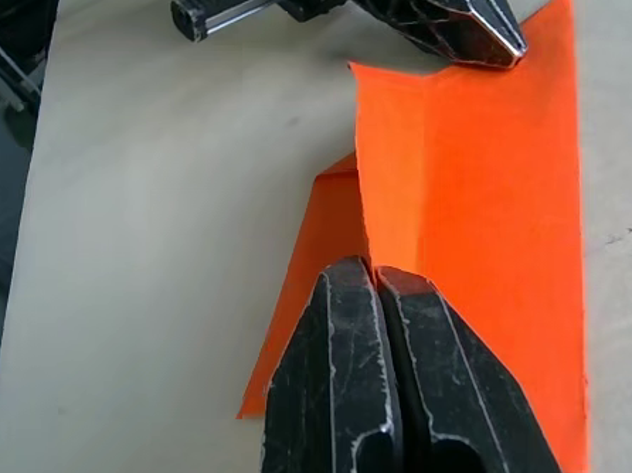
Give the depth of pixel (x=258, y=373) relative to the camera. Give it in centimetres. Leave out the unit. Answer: 13.5
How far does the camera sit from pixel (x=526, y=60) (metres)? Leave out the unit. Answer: 0.157
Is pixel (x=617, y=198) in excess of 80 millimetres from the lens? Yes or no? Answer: Yes.
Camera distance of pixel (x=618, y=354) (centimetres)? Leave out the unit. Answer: 10.5
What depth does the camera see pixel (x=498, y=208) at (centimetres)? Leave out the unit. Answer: 13.3
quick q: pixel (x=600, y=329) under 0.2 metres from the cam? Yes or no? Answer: Yes.
